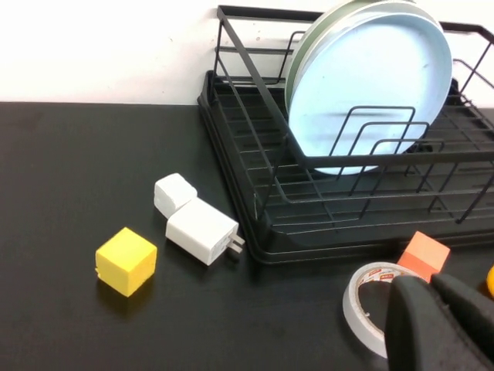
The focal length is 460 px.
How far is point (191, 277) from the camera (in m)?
0.444
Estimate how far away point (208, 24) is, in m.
0.621
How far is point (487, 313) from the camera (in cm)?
9.0
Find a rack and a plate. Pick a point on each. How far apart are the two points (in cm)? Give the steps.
Rack: pixel (299, 212), depth ≈ 52.8 cm
Plate: pixel (380, 58), depth ≈ 54.0 cm
Difference across the image ≈ 20.1 cm
Depth difference = 54.0 - 52.8 = 1.2 cm
Straight-line distance = sqrt(difference across the image^2 + depth difference^2) = sqrt(20.1^2 + 1.2^2) = 20.1 cm
